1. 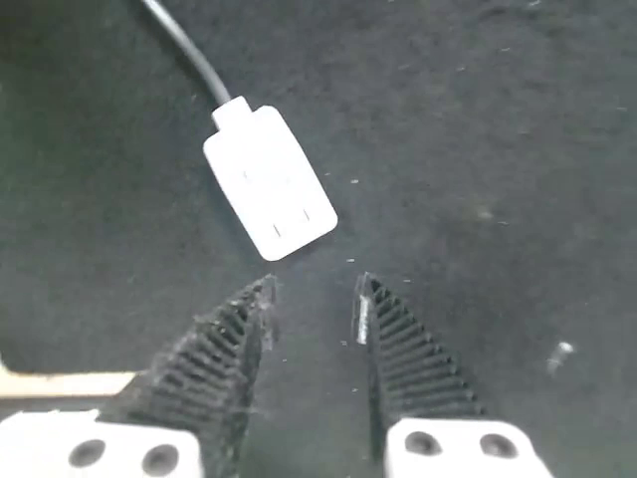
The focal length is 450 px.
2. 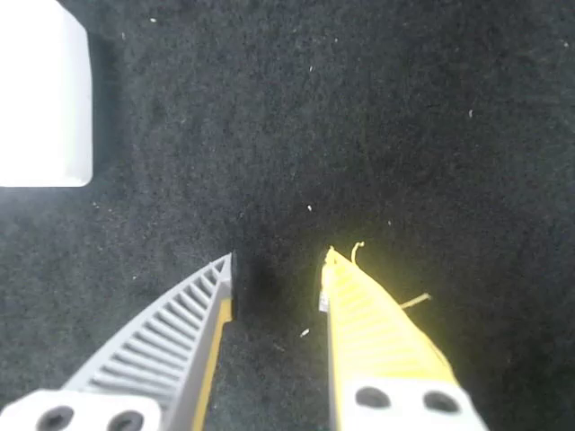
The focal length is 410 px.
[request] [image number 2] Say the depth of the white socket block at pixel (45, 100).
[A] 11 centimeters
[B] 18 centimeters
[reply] [A] 11 centimeters
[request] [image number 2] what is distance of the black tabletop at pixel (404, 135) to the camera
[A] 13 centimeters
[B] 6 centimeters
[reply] [A] 13 centimeters
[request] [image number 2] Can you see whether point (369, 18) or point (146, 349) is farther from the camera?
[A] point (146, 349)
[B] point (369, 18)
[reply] [B] point (369, 18)
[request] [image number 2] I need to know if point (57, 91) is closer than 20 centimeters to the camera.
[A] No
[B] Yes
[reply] [B] Yes
